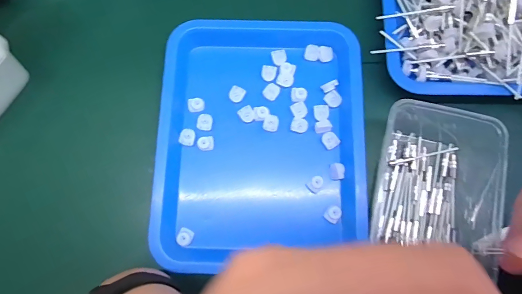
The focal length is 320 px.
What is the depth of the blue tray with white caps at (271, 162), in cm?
37.3
